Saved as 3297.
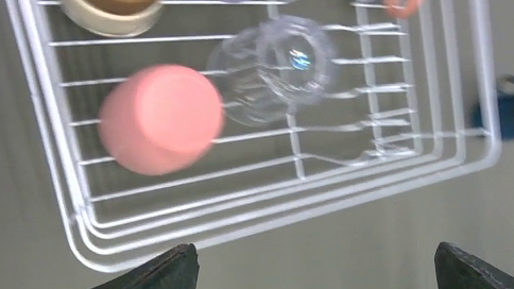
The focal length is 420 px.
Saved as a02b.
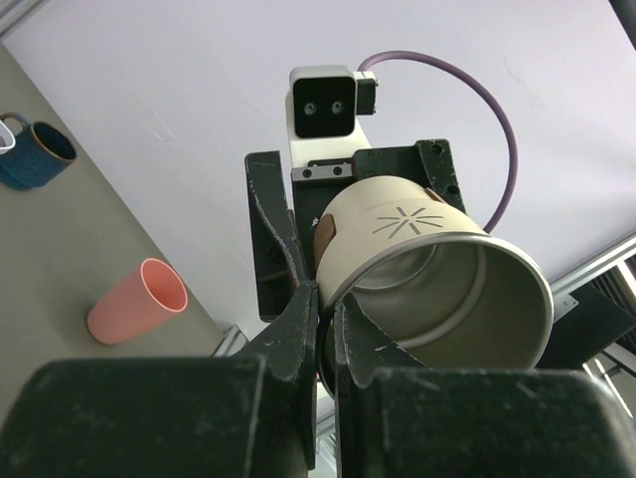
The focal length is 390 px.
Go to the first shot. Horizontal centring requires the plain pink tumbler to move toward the right.
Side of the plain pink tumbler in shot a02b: left.
